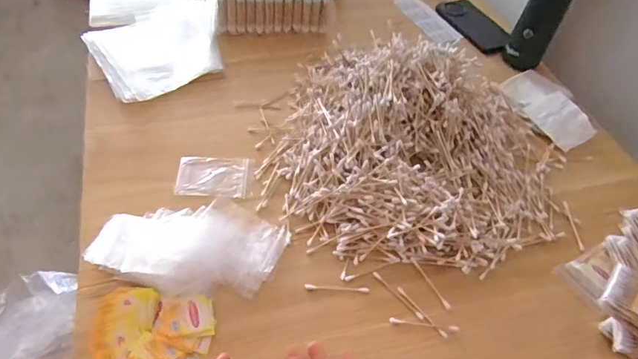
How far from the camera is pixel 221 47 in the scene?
75.3 cm

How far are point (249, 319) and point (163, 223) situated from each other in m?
0.14

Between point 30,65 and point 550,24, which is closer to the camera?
point 550,24

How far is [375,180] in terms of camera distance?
542 mm

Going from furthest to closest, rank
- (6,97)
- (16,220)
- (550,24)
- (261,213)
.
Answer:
(6,97) > (16,220) > (550,24) > (261,213)

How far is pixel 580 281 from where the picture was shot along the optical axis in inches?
20.52

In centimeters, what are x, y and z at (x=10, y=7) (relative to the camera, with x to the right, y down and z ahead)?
(-113.1, -62.9, 160.1)

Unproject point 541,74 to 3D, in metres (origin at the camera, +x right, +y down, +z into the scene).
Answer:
(0.345, -0.164, 0.738)

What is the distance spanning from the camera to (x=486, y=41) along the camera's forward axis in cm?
77.0

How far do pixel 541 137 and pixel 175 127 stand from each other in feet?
1.67

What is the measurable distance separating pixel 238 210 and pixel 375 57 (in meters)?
0.29

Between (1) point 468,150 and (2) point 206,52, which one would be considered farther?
(2) point 206,52

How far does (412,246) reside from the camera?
533mm

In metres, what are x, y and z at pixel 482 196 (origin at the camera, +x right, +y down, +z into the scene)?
(0.201, 0.021, 0.581)

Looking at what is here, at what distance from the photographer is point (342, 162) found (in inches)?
22.50

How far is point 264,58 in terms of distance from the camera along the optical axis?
0.75 meters

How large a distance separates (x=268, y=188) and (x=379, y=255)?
0.525 ft

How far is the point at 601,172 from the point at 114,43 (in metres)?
0.72

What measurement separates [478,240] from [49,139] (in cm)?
126.1

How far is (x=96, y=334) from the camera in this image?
43.6 centimetres

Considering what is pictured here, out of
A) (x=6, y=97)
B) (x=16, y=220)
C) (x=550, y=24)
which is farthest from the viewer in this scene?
(x=6, y=97)

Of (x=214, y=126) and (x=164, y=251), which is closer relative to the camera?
(x=164, y=251)

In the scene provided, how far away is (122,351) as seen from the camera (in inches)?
16.92
